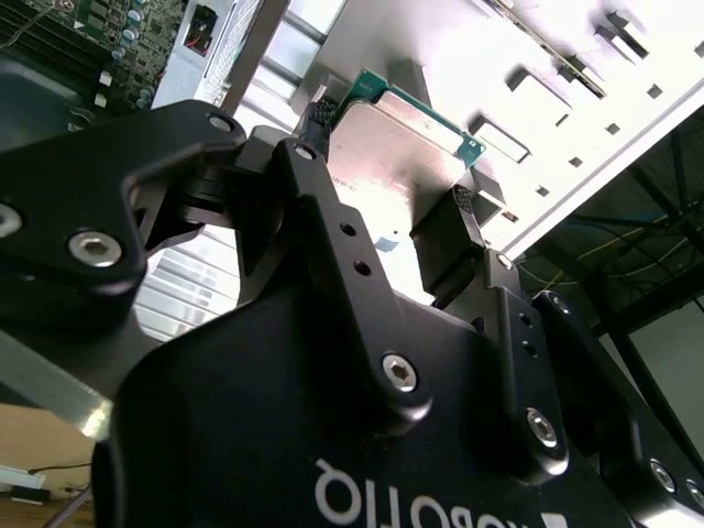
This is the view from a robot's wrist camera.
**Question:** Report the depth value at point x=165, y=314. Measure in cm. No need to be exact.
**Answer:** I'd say 56 cm.

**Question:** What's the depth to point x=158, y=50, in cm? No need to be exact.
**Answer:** Somewhere near 33 cm.

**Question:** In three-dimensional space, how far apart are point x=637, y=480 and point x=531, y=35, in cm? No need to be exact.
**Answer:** Roughly 33 cm.

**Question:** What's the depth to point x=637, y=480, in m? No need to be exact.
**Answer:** 0.09 m from the camera.

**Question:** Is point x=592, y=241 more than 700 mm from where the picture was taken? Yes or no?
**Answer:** Yes.

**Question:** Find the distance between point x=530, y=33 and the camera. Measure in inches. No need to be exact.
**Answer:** The depth is 13 in.

